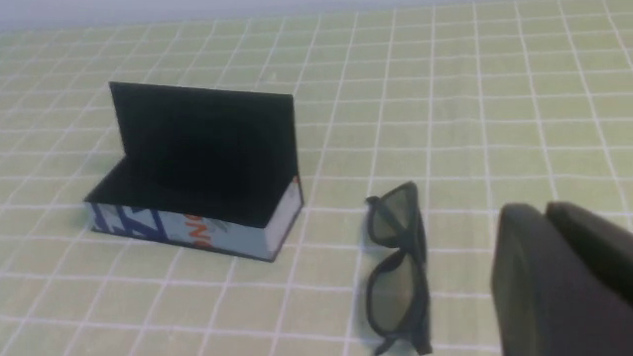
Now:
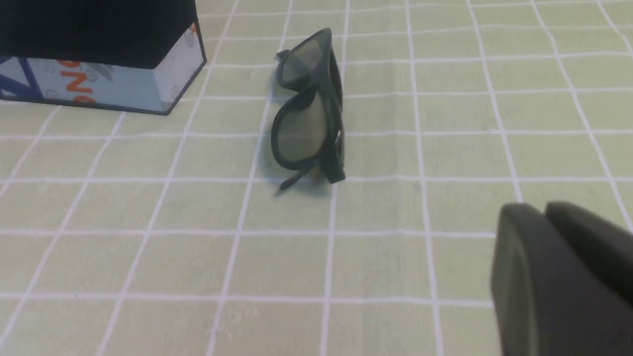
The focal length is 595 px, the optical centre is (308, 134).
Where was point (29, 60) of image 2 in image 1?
[159, 212]
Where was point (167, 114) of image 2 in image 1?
[272, 261]
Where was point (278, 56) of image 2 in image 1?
[367, 200]
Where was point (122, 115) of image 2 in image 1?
[234, 260]
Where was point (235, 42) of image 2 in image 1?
[328, 181]
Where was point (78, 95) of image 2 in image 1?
[198, 240]
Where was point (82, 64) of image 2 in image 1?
[204, 219]
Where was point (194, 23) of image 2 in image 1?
[296, 175]
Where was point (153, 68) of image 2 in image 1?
[263, 227]
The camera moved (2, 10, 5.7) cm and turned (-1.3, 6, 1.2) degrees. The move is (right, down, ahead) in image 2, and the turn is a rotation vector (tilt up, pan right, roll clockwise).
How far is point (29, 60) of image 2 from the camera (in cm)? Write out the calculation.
In image 1: (159, 212)
Lens distortion: small
Corrected for the turn = (159, 212) rotated by (1.3, -6, -1.2) degrees = (93, 204)
Parallax in y = 204 - 60 = 144 px
Pixels from centre = 204 - 134 = 70 px
Depth = (focal length · move down - pixels from centre · move ahead) / parallax = (595 · 10 - 70 · 5.7) / 144 = (5950 - 399) / 144 = 5551 / 144 = 38.5 cm
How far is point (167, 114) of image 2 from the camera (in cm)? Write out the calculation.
In image 1: (272, 261)
Lens distortion: small
Corrected for the turn = (272, 261) rotated by (1.3, -6, -1.2) degrees = (212, 250)
Parallax in y = 250 - 114 = 136 px
Pixels from centre = 250 - 134 = 116 px
Depth = (focal length · move down - pixels from centre · move ahead) / parallax = (595 · 10 - 116 · 5.7) / 136 = (5950 - 661.2) / 136 = 5288.8 / 136 = 38.9 cm
